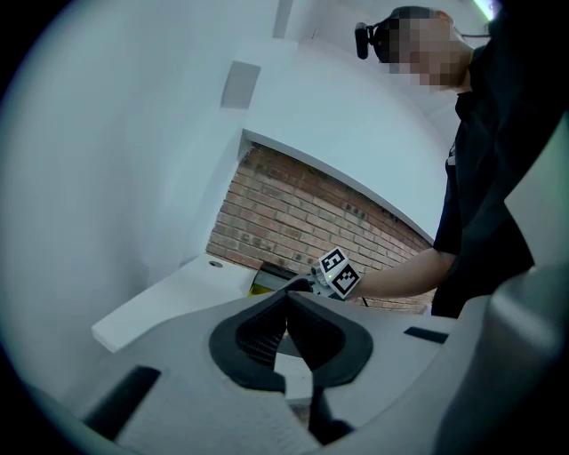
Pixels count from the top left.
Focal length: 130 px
Between the spot at 197,277 and the spot at 270,163, the lens is nearest to the spot at 197,277.
As far as I can tell, the spot at 205,280 is 410 mm from the camera.
The scene depth at the spot at 242,170 is 712 mm.
